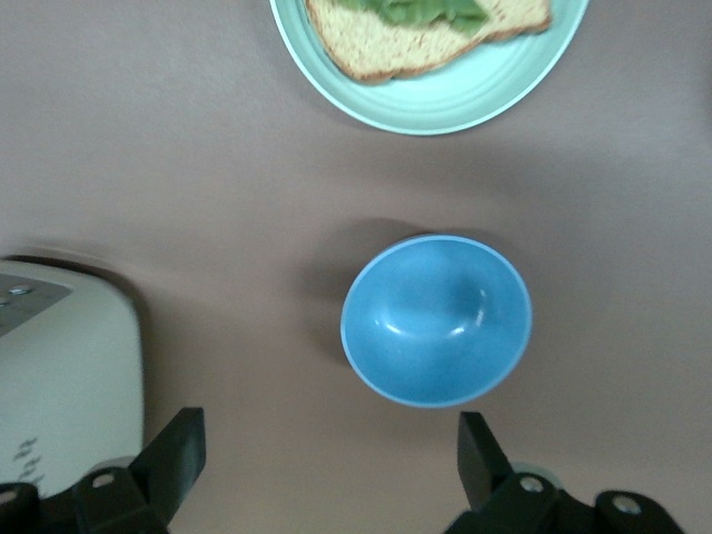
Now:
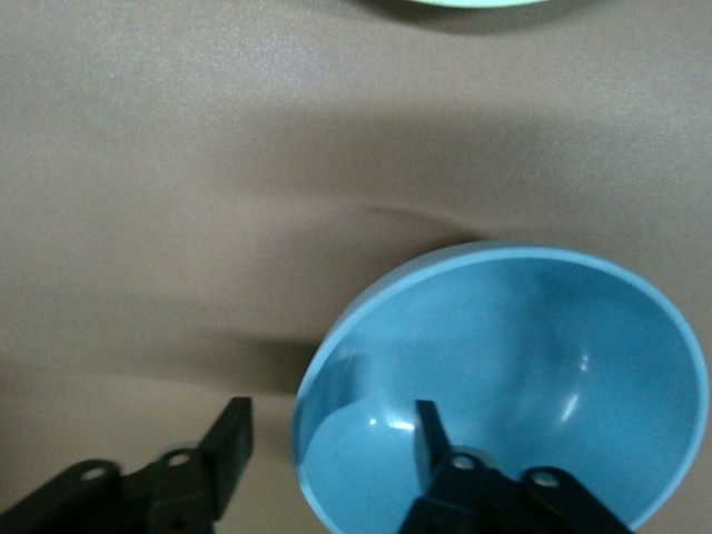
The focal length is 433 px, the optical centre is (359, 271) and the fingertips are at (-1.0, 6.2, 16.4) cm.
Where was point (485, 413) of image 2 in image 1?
[437, 318]
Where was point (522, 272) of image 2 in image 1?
[450, 247]
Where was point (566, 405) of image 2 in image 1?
[477, 316]
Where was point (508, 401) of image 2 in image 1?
[449, 312]
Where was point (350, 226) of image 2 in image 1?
[369, 224]
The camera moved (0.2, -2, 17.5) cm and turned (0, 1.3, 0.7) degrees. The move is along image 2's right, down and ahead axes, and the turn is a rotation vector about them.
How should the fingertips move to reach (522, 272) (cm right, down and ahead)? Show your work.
Same point in image 1: (450, 247)
Lens distortion: small
Corrected for the turn = (450, 247) rotated by (0, -1.3, -0.7) degrees = (439, 246)
Parallax in x = 439 - 522 = -83 px
Pixels from centre = 439 - 359 = 80 px
Depth = (focal length × move right - pixels from centre × move ahead) / parallax = (433 × 0.2 - 80 × 17.5) / (-83) = (86.6 - 1400) / (-83) = -1313.4 / (-83) = 15.8 cm
Right of the camera = (x - centre x) × depth / focal length = (522 - 359) × 15.8 / 433 = 5.9 cm
Down from the camera = (y - centre y) × depth / focal length = (272 - 271) × 15.8 / 433 = 0.0 cm
Offset = (right, down, depth) - fingertips = (5.9, 0.0, 15.8) - (-1.0, 6.2, 16.4) = (6.9, -6.2, -0.6) cm
Would closing now pinch that exact spot? no
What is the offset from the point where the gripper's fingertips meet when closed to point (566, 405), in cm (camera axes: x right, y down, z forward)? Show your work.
Same point in image 1: (477, 316)
Lens distortion: small
Corrected for the turn = (477, 316) rotated by (0, -1.3, -0.7) degrees = (467, 314)
Parallax in x = 467 - 566 = -99 px
Pixels from centre = 467 - 359 = 108 px
Depth = (focal length × move right - pixels from centre × move ahead) / parallax = (433 × 0.2 - 108 × 17.5) / (-99) = (86.6 - 1890) / (-99) = -1803.4 / (-99) = 18.2 cm
Right of the camera = (x - centre x) × depth / focal length = (566 - 359) × 18.2 / 433 = 8.7 cm
Down from the camera = (y - centre y) × depth / focal length = (405 - 271) × 18.2 / 433 = 5.6 cm
Offset = (right, down, depth) - fingertips = (8.7, 5.6, 18.2) - (-1.0, 6.2, 16.4) = (9.7, -0.6, 1.8) cm
Would closing now pinch that exact spot? no
